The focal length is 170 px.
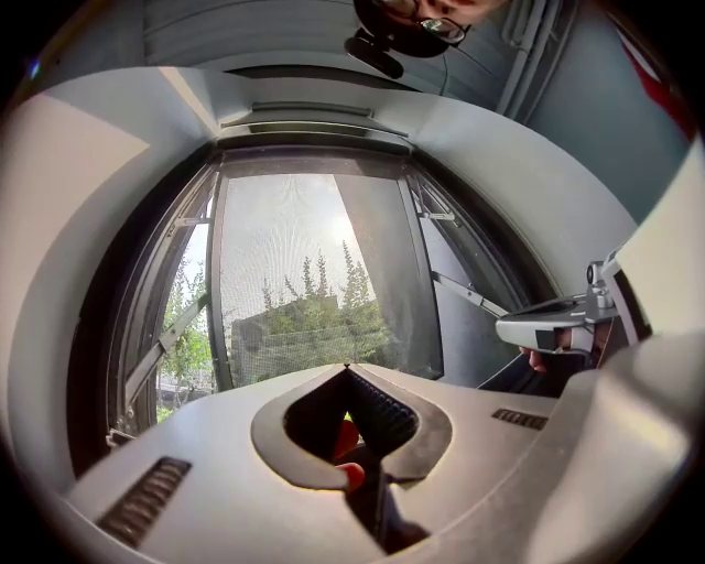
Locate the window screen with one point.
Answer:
[296, 264]

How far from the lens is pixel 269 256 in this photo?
44.8cm

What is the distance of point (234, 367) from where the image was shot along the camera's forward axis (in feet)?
1.248

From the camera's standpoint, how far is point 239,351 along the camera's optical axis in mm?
390

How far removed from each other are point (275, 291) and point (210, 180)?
38.7 centimetres

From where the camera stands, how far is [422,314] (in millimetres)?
556

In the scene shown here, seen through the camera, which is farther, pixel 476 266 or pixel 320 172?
pixel 320 172

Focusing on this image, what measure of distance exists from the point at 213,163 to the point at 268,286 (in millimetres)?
411

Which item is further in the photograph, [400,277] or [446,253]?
[400,277]

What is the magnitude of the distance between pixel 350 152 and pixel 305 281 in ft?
1.532

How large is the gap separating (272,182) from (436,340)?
30.27 inches

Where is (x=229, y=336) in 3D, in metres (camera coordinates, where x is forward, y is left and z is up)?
(0.385, 0.329, -0.147)

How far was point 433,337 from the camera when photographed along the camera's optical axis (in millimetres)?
517

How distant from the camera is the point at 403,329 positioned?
1.761 feet

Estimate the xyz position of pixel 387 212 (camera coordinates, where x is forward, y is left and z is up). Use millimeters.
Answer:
(579, -138, 263)

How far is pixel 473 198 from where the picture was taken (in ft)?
1.185

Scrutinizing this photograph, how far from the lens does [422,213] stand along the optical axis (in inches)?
21.30
